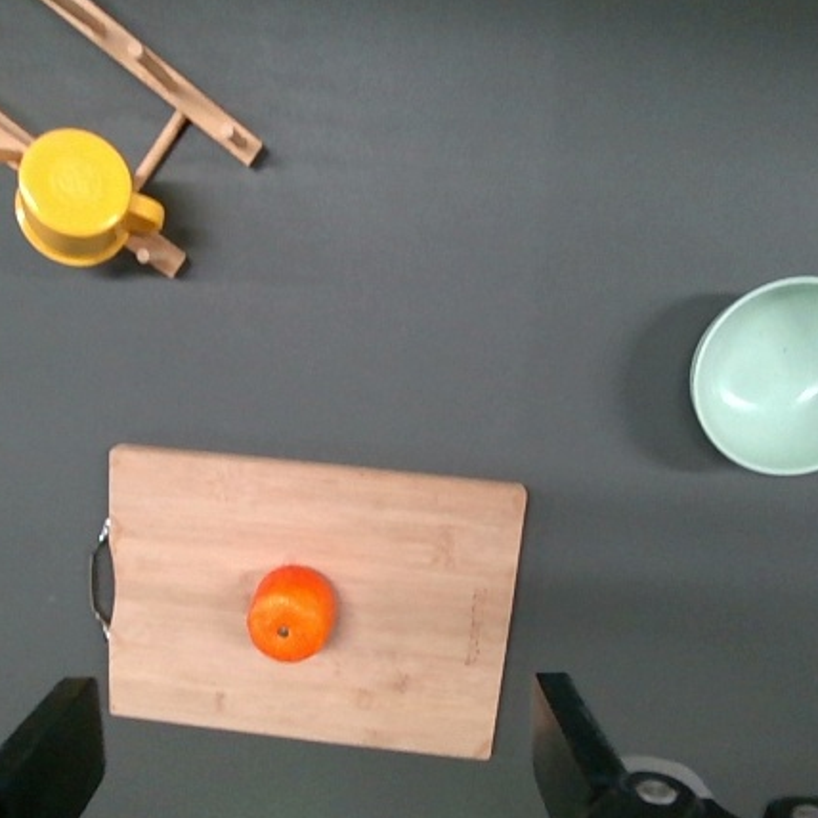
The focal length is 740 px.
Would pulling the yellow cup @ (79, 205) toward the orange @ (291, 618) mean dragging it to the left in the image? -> no
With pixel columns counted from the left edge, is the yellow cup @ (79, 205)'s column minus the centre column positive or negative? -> negative
